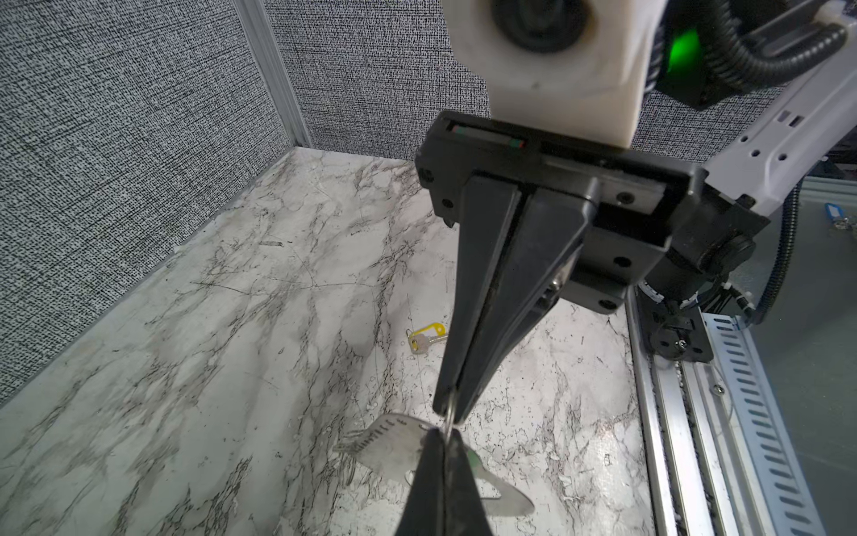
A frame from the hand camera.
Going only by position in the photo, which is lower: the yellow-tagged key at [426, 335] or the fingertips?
The fingertips are lower in the photo.
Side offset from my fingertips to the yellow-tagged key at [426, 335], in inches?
The TCP must translate sideways to align with the yellow-tagged key at [426, 335], by 0.6 in left.
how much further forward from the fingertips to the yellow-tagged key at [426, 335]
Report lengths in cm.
Ignoring sideways offset, the yellow-tagged key at [426, 335] is ahead of the fingertips along the tool axis by 24.7 cm.
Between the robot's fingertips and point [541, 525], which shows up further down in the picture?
Point [541, 525] is further down in the picture.
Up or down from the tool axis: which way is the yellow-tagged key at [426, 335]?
In the gripper frame, the vertical direction toward the yellow-tagged key at [426, 335] is down.
